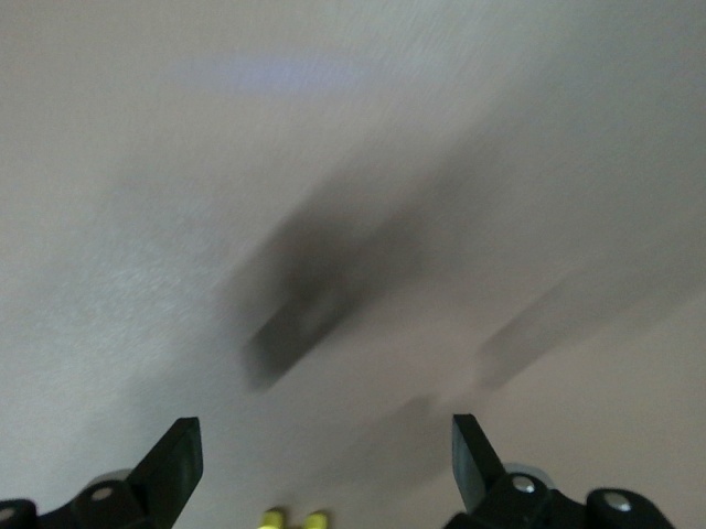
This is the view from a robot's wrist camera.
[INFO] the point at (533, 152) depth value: 13.9 cm.
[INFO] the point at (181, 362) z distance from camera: 16.8 cm.
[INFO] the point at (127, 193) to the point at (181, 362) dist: 6.8 cm.
